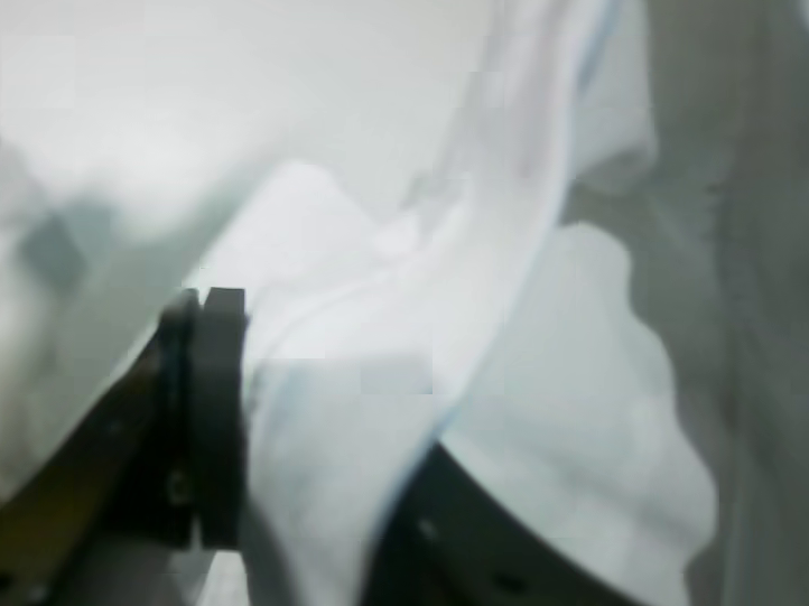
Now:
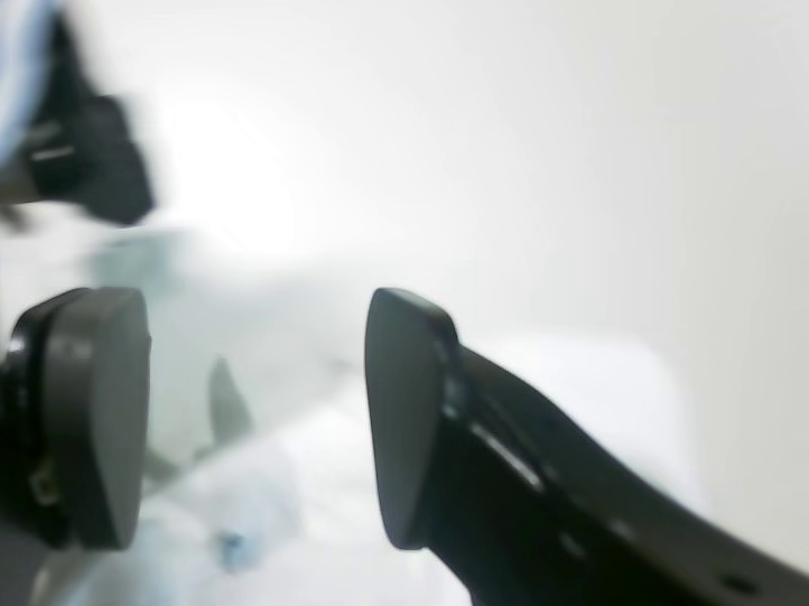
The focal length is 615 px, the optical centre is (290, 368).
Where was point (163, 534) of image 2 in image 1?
hidden
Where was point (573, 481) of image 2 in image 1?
on the gripper
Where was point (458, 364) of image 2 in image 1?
on the gripper
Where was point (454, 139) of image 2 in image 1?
out of view
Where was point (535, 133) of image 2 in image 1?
out of view
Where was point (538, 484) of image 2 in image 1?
on the gripper
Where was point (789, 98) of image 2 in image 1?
out of view
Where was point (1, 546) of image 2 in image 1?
on the gripper
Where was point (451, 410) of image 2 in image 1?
on the gripper
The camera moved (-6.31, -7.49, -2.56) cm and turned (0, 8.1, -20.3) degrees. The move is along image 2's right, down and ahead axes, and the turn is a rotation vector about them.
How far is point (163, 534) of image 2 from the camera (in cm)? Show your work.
Match in image 1: hidden, so can't triangulate
Estimated depth: about 27.4 cm
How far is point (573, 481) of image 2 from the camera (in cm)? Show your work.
Match in image 1: it moves with the camera, so can't triangulate
Estimated depth: about 6.6 cm
